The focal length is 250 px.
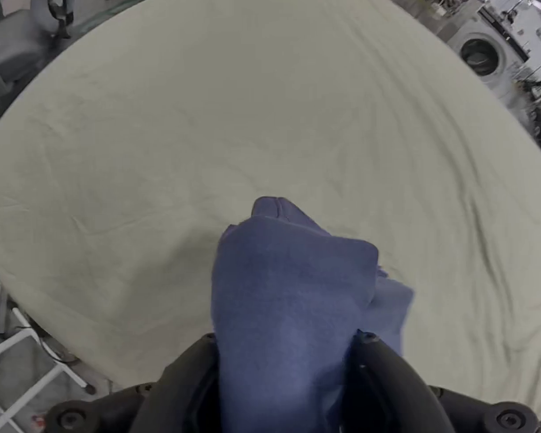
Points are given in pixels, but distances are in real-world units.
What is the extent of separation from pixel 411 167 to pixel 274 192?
0.638 feet

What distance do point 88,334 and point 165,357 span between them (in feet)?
0.24

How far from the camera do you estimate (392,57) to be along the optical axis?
38.6cm

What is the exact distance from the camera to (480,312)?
0.860 feet

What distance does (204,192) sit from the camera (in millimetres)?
230

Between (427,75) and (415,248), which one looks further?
(427,75)

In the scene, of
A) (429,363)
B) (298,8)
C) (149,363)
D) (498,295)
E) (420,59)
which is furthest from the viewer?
(420,59)

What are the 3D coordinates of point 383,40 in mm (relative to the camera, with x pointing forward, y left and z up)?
(408, -231, 377)

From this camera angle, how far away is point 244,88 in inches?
10.23

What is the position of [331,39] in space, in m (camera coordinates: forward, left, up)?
(0.341, -0.094, 0.295)

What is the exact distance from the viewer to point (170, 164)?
230mm

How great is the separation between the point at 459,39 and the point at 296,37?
2.00 meters

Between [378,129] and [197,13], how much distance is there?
321 millimetres

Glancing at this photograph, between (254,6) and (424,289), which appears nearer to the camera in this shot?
(424,289)

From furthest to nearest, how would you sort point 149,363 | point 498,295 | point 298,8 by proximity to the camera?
point 298,8 > point 498,295 > point 149,363

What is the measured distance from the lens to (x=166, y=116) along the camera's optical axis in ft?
0.80

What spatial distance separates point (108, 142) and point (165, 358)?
0.22 meters

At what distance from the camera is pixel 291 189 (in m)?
0.24

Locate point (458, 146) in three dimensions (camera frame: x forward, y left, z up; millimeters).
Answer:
(353, -334, 127)

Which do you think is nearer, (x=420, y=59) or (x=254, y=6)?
(x=254, y=6)

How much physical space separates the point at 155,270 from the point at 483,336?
17.25 inches

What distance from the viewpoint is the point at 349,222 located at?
24.1 cm

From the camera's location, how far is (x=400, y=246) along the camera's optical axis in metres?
0.25
